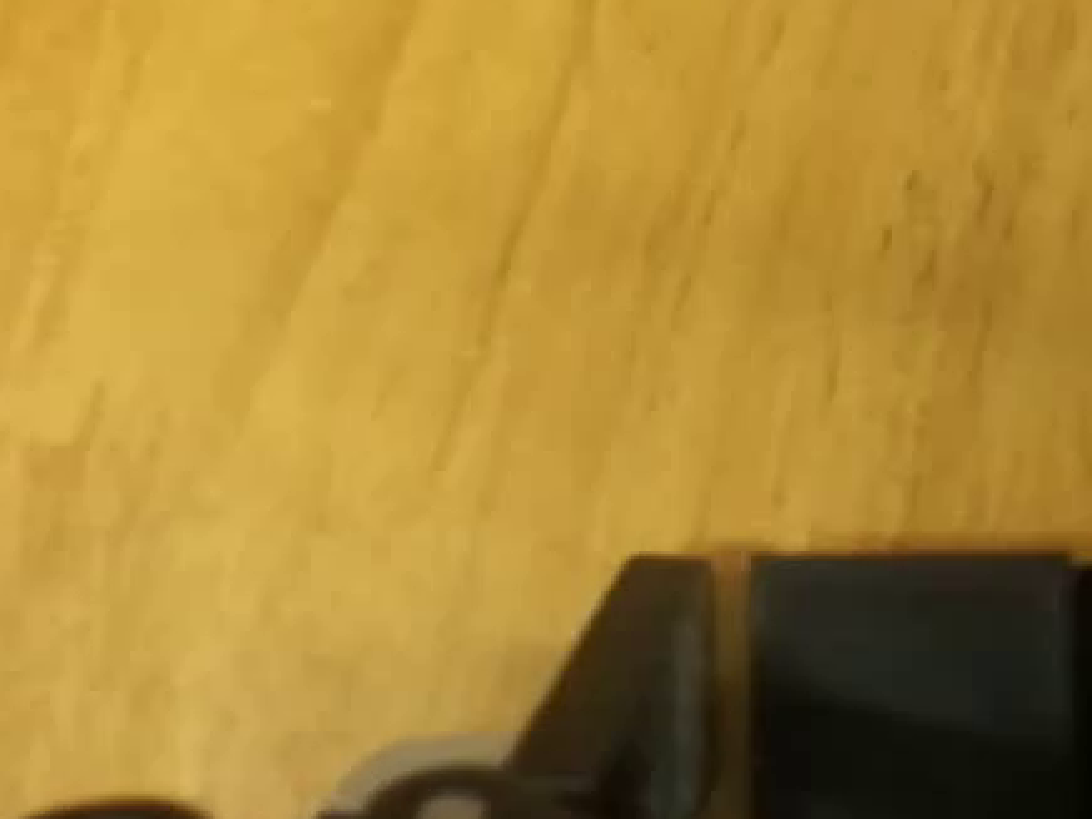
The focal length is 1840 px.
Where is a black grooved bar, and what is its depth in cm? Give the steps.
Pixel: (925, 752)
Edge pixels: (747, 797), (1083, 791)
Size in pixels = √((1083 − 747)² + (797 − 791)²) = 336 px
Real size ≈ 2.6 cm
Depth = focal length × real size / size in pixels = 1840 × 2.6 / 336 = 14.2 cm
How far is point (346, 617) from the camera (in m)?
0.16
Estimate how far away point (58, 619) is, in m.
0.16
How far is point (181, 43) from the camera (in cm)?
17.2
